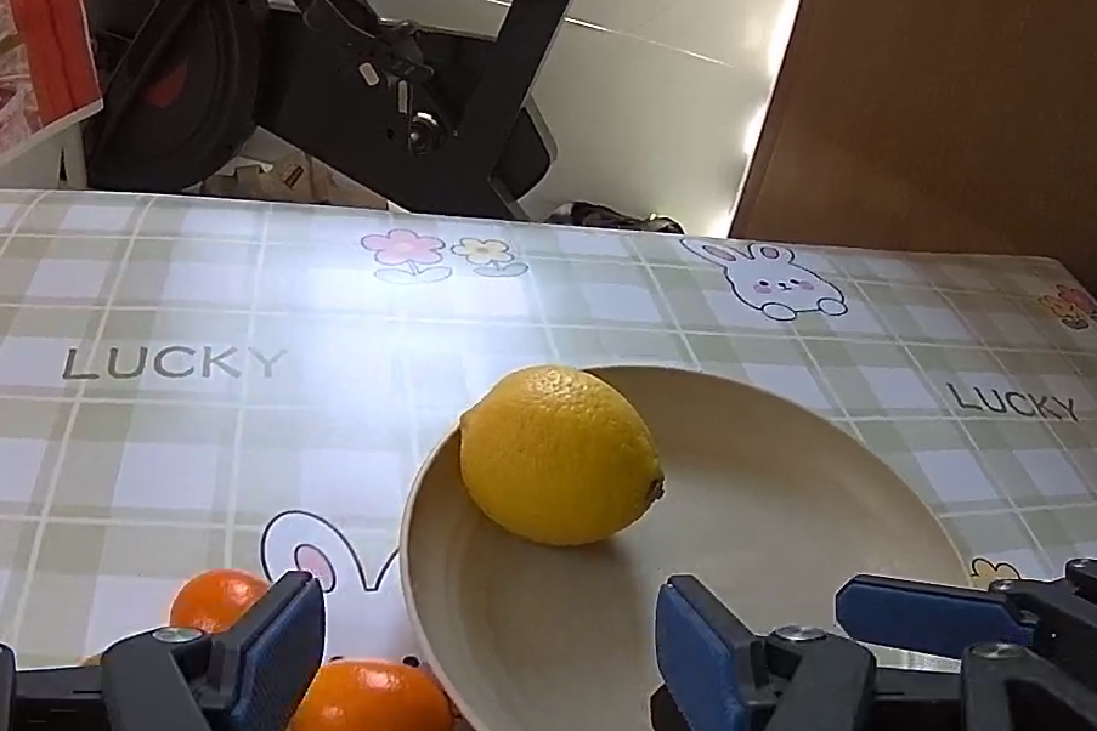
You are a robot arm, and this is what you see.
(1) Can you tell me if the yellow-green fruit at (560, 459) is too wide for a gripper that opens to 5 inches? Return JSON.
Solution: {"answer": false}
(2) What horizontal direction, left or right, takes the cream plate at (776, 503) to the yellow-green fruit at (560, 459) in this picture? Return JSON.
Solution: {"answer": "left"}
